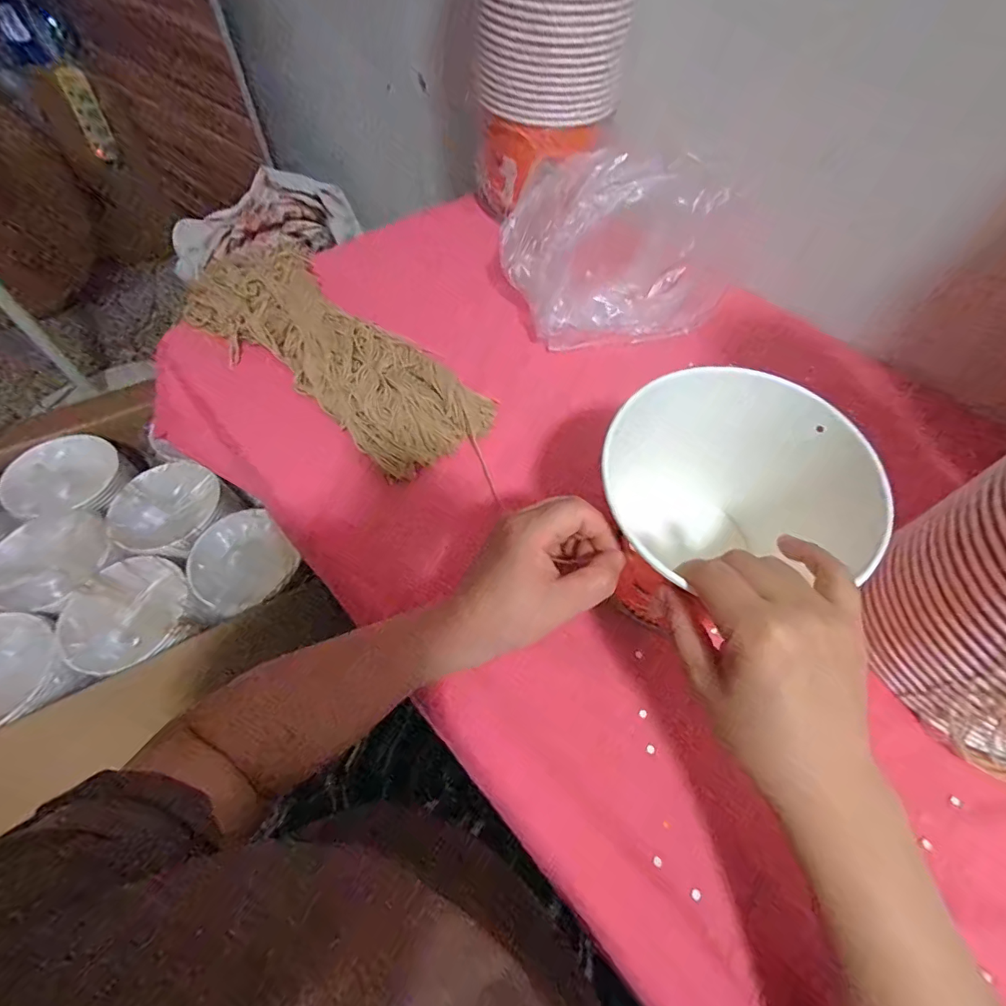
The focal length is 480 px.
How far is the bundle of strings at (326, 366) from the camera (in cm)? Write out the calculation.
Opposite edges: (212, 259), (449, 455)
Actual size: about 32.0 cm
Apparent size = sqrt((449 - 212)^2 + (455 - 259)^2) = 308 px
Distance = focal length * actual size / apparent size = 480 * 32.0 / 308 = 49.9 cm
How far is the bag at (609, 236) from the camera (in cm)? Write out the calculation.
Opposite edges: (498, 249), (747, 249)
Actual size: about 26.5 cm
Apparent size = 747 - 498 = 249 px
Distance = focal length * actual size / apparent size = 480 * 26.5 / 249 = 51.1 cm
